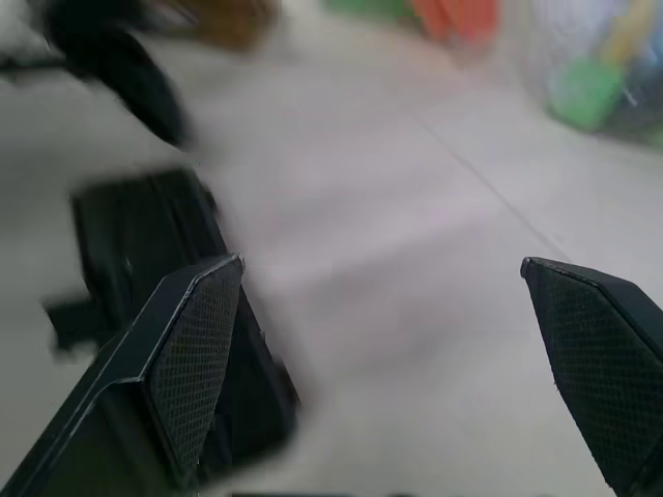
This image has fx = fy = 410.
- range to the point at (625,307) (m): 0.068
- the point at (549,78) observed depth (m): 0.386
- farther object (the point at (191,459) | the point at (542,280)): point at (542,280)
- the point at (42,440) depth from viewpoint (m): 0.051
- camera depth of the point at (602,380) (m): 0.071
